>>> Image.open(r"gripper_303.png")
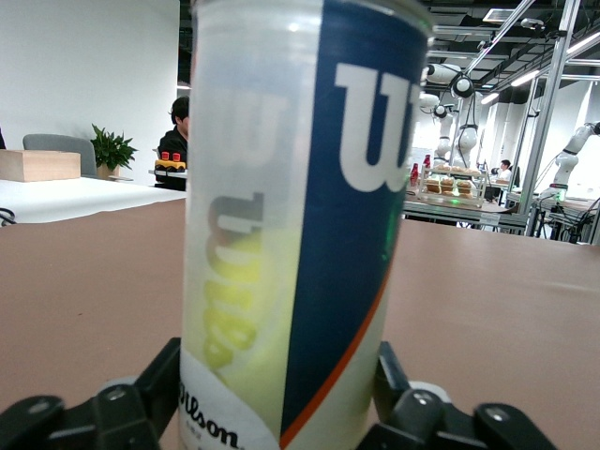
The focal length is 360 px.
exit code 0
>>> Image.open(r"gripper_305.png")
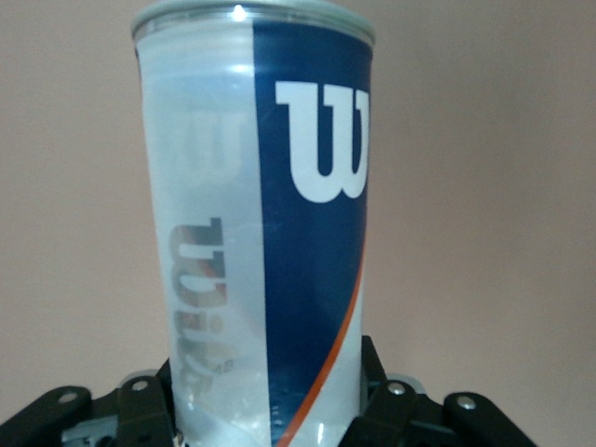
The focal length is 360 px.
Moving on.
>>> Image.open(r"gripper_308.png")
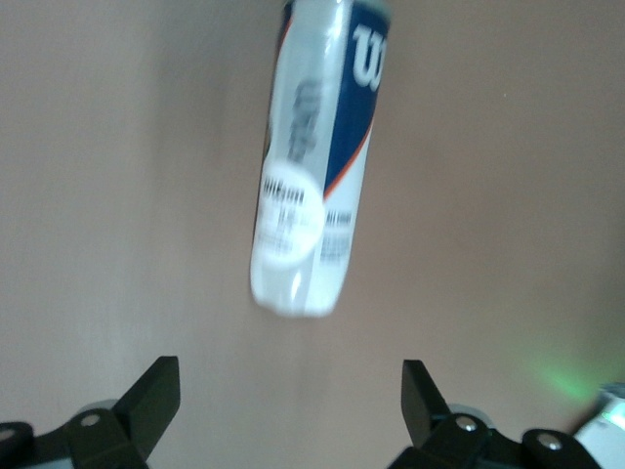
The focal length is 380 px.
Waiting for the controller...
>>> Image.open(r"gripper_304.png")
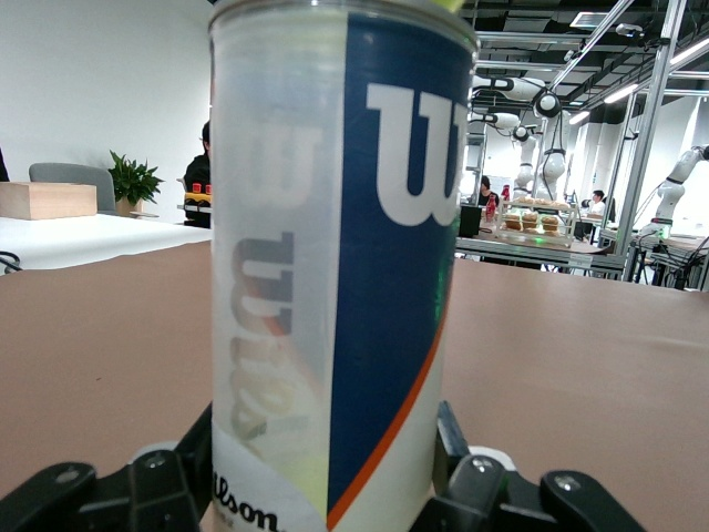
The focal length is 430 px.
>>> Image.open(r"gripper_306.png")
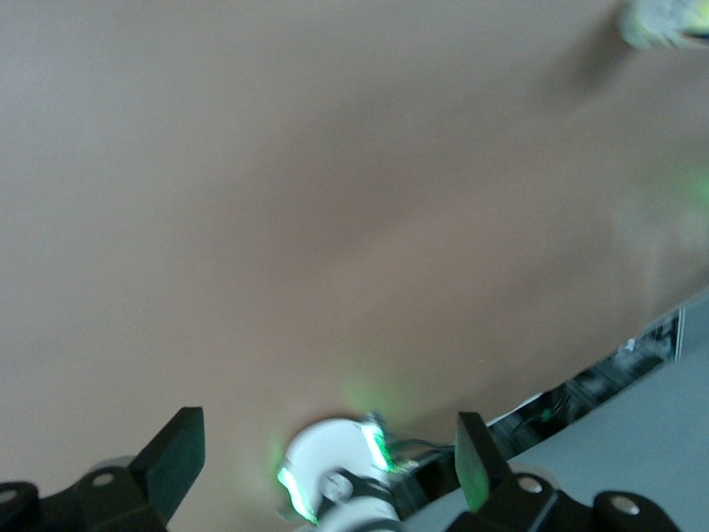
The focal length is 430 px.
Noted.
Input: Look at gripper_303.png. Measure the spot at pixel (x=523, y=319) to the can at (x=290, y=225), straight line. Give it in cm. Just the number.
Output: 45.7
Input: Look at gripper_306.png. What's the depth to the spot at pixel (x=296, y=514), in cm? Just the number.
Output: 78.5
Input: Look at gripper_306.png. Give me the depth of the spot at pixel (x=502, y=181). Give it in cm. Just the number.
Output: 63.9
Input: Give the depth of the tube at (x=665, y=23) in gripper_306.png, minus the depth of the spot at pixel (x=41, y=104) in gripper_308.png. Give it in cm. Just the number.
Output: 27.2
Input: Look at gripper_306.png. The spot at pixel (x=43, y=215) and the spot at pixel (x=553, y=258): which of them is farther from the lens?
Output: spot at pixel (x=553, y=258)
